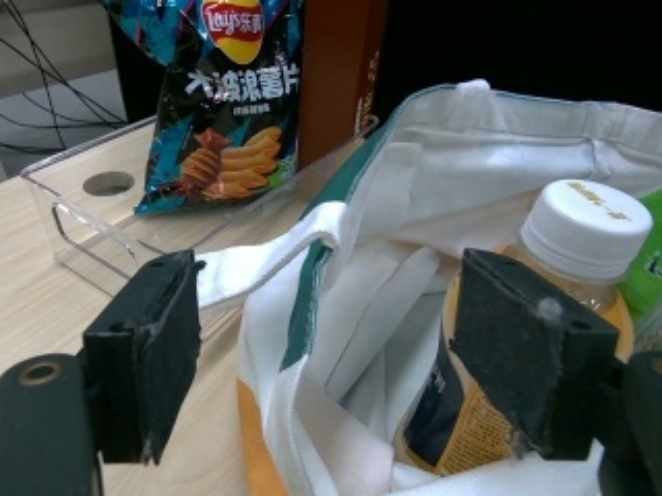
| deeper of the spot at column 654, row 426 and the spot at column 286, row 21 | the spot at column 286, row 21 |
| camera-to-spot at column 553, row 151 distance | 13 in |
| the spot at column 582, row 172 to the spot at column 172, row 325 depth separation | 10 in |
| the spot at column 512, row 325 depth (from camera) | 3 in |
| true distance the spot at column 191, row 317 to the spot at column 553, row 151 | 12 in |
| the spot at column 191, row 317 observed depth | 4 in |
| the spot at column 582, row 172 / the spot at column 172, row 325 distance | 13 in |
